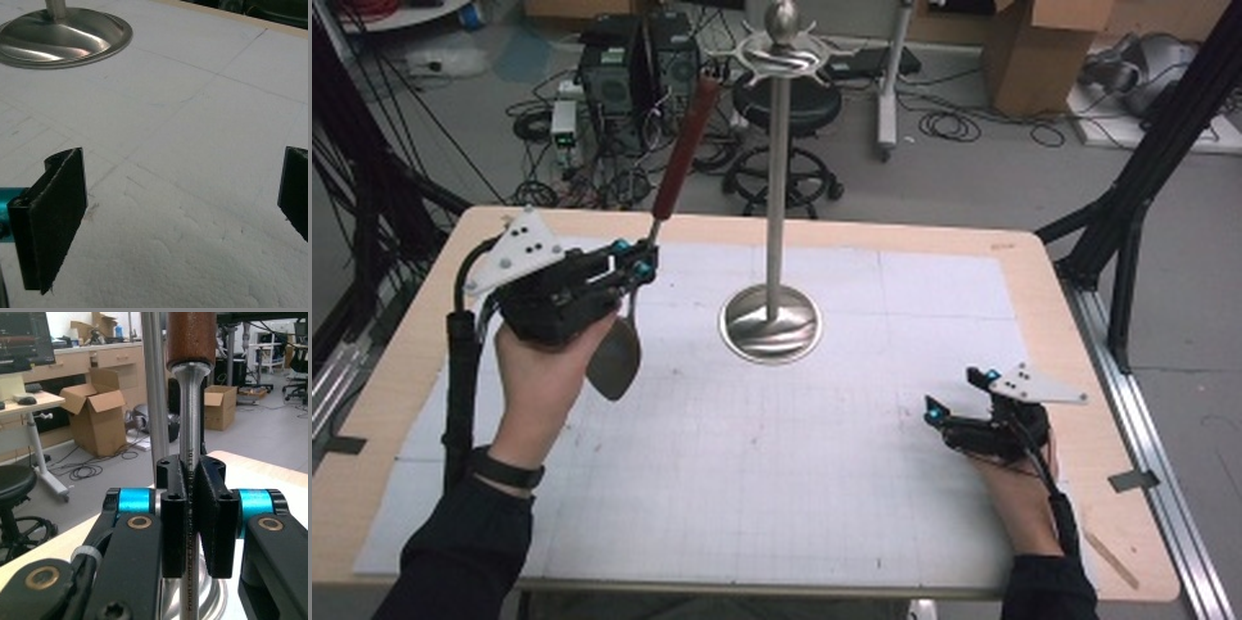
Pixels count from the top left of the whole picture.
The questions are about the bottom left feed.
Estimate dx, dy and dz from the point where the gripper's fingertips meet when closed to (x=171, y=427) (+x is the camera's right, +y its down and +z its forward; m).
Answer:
(0.137, -0.340, 2.257)

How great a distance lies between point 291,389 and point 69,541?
13.398 feet

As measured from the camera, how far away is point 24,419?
190.9 cm

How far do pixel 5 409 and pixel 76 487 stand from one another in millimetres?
692

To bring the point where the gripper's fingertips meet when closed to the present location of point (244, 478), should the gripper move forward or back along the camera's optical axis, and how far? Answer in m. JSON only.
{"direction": "forward", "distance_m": 0.506}

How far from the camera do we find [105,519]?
8.1 cm

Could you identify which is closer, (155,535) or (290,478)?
(155,535)

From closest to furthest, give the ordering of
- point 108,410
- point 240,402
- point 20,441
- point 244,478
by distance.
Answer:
1. point 244,478
2. point 20,441
3. point 108,410
4. point 240,402

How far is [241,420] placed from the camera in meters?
2.957

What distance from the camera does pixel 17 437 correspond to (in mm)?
1796

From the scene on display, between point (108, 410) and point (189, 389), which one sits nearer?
point (189, 389)

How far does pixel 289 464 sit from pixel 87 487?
1.466 metres

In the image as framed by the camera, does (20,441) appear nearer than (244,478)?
No

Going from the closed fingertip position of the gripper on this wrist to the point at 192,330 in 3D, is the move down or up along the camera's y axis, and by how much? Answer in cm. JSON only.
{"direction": "up", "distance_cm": 5.4}

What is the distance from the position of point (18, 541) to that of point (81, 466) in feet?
3.186

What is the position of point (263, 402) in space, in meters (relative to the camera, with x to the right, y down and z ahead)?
(1.417, -0.819, 3.543)

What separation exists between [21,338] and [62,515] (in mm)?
1026

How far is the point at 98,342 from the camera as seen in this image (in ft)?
9.425

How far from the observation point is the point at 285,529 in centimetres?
6.8

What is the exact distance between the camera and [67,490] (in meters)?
1.728

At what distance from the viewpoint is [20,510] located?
5.496ft

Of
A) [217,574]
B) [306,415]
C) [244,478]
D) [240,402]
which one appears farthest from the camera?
[240,402]

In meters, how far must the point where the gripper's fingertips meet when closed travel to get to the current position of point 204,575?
0.302

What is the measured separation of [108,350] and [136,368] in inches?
13.56

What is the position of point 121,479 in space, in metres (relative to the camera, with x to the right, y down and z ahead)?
(-0.224, 0.093, 1.941)

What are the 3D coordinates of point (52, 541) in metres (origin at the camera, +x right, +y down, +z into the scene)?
(-0.175, 0.129, 0.484)

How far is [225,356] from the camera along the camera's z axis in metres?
3.512
